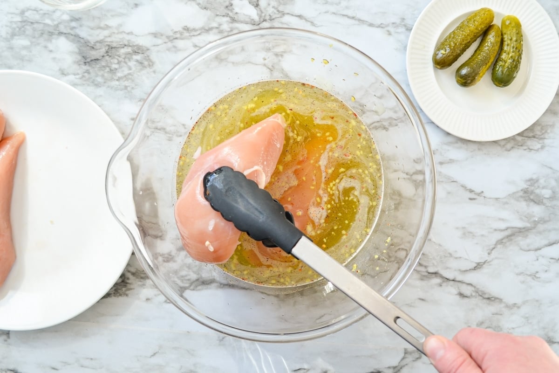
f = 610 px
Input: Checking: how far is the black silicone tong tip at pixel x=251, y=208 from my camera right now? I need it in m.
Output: It's about 0.51 meters away.
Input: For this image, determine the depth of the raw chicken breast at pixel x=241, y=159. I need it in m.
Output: 0.57 meters or so.
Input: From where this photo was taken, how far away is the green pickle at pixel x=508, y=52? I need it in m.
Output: 0.63 meters or so.
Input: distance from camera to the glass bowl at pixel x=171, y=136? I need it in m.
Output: Its depth is about 0.63 meters.
